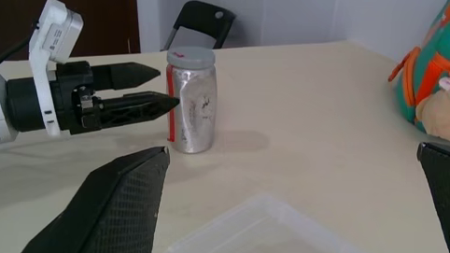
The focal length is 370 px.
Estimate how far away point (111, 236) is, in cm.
6.6
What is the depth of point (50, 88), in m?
0.31
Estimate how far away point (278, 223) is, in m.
0.32
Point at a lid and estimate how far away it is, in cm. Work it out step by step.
Pixel: (186, 57)
Edges: (167, 57), (214, 57)
Apparent size = 214 - 167 = 47 px
Physical size ≈ 4.9 cm
Distance = focal length × physical size / apparent size = 370 × 4.9 / 47 = 38.6 cm
